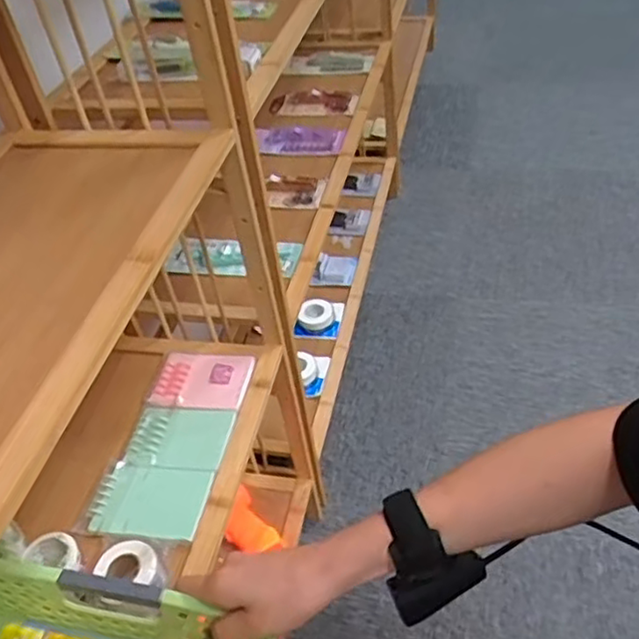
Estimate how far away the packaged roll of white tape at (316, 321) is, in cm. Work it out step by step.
Endpoints: (297, 318), (342, 318)
True span: about 8.6 cm
Span in the image = 342 - 297 = 45 px
Focal length: about 660 px
Depth = focal length * true span / span in the image = 660 * 8.6 / 45 = 126.1 cm
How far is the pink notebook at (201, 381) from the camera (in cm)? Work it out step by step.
Endpoints: (156, 381), (248, 384)
True span: about 10.4 cm
Span in the image = sqrt((248 - 156)^2 + (384 - 381)^2) = 92 px
Depth = focal length * true span / span in the image = 660 * 10.4 / 92 = 74.6 cm
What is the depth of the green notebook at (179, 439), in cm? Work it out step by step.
Endpoints: (132, 434), (229, 440)
True span: about 10.2 cm
Span in the image = sqrt((229 - 132)^2 + (440 - 434)^2) = 97 px
Depth = focal length * true span / span in the image = 660 * 10.2 / 97 = 69.4 cm
